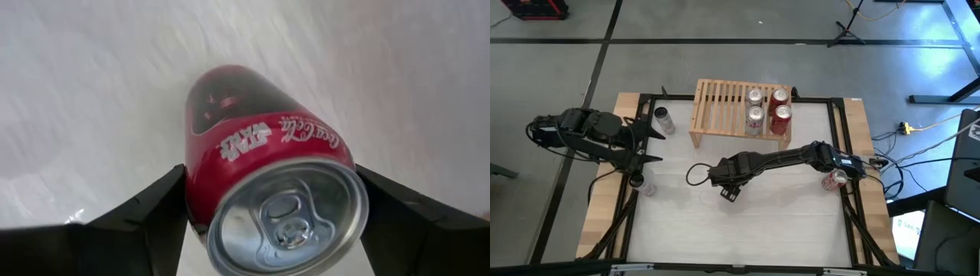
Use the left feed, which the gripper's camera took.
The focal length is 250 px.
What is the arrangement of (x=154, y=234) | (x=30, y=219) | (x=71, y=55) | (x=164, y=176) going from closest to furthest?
(x=154, y=234), (x=164, y=176), (x=71, y=55), (x=30, y=219)

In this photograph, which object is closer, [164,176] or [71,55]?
[164,176]

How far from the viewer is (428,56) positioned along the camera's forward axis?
0.202 meters

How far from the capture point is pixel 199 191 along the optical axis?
3.04 inches

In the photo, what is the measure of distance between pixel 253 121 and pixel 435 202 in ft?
0.182

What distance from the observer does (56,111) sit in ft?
0.623

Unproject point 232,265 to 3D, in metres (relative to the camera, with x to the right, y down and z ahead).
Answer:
(-0.004, 0.041, 0.081)

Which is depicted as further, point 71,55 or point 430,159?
point 430,159

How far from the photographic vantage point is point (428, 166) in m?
0.223

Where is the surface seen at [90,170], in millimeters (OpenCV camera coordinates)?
(-126, 26, 201)

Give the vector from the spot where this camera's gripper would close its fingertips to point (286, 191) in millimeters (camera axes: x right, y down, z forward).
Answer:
(2, -2, -32)

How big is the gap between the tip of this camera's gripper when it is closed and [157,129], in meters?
0.123

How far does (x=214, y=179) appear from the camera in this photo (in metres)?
0.074

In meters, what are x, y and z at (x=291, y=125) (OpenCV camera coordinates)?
(0.014, -0.004, 0.075)

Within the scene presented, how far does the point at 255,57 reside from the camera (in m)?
0.193

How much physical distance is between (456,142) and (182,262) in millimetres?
270

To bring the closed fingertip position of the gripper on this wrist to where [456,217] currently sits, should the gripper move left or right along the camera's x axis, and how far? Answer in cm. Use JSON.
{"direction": "right", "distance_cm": 4.1}

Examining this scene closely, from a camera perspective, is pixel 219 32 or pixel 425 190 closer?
pixel 219 32

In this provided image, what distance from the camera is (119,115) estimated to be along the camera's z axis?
0.636 ft

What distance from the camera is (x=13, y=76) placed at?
0.599 ft

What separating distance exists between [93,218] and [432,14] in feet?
1.065

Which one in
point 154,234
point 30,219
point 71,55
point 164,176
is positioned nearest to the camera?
point 154,234

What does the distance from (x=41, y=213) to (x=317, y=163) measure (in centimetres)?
24.0

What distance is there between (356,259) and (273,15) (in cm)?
23.2

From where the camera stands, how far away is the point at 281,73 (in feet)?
0.644

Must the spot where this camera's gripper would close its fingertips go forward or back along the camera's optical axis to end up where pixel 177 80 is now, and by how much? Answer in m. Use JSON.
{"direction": "forward", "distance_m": 0.082}

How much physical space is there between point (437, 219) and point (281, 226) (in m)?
0.042
